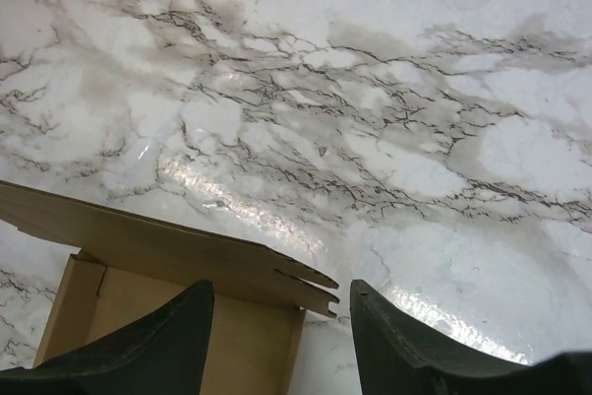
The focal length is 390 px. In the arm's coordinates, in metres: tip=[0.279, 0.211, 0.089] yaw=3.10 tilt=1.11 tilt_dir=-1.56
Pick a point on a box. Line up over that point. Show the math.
Box: at (252, 332)
Where the gripper would land: (291, 297)
Error right in the image: about -0.026 m
Error up in the image: about -0.016 m
Image right, in the arm's axes = (cos(yaw), sin(yaw)) = (cos(3.10), sin(3.10)) = (-0.999, 0.042)
Image up, in the arm's axes = (-sin(yaw), cos(yaw)) = (-0.042, -0.999)
Move = error right * image right + error up * image up = -0.026 * (-0.999, 0.042) + (-0.016) * (-0.042, -0.999) = (0.027, 0.015) m
Target = tip + move = (0.279, 0.211) + (0.027, 0.015) = (0.306, 0.226) m
Distance to move = sqrt(0.027^2 + 0.015^2) = 0.031 m
Already lined up (within 0.02 m)? 0.031 >= 0.02, so no
